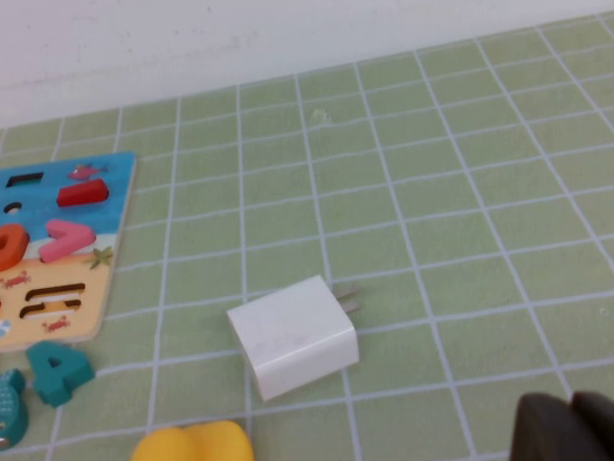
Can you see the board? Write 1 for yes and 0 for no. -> 1
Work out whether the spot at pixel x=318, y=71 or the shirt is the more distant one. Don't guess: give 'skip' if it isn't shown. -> skip
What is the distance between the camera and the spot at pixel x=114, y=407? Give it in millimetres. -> 375
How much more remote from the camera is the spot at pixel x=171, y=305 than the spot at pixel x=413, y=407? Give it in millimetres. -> 72
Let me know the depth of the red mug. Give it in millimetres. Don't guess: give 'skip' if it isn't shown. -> skip
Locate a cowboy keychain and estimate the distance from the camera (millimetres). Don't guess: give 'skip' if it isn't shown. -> skip
